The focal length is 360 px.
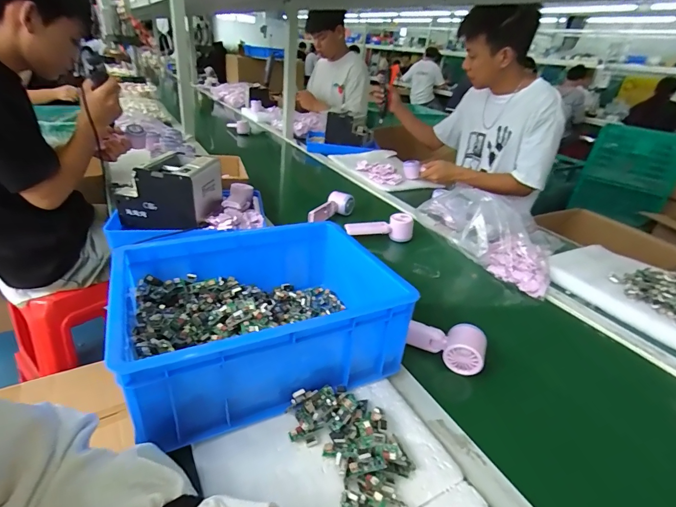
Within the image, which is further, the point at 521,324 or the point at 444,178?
the point at 444,178

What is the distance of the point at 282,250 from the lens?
1.971ft

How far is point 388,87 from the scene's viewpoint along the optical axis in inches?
56.60

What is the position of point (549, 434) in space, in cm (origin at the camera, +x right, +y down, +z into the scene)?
(42.0, 36.0, 72.2)

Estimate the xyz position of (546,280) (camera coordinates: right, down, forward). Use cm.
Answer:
(42.8, 5.6, 75.6)

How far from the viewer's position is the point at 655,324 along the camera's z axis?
66.3 cm

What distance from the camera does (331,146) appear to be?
1.53 m

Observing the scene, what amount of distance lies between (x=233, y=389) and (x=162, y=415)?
72mm

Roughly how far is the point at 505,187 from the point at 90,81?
1231 millimetres

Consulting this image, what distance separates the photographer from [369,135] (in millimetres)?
1576

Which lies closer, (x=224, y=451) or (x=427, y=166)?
(x=224, y=451)

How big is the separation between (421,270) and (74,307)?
92.0 centimetres

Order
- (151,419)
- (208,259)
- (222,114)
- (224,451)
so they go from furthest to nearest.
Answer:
(222,114) > (208,259) > (224,451) > (151,419)

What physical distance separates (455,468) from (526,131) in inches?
43.18

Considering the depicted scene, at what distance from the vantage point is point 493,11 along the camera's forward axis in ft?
3.54

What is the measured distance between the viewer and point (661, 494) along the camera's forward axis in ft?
1.95

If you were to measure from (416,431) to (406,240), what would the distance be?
0.53 meters

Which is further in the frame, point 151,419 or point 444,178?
point 444,178

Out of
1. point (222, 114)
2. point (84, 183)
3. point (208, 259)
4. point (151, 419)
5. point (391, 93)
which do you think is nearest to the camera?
point (151, 419)

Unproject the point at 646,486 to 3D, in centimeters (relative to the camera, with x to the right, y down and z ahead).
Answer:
(51.9, 39.3, 61.3)

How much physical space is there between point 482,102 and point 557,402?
101.0 cm

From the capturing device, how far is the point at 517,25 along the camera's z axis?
3.583 ft

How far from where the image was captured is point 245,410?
0.41 meters
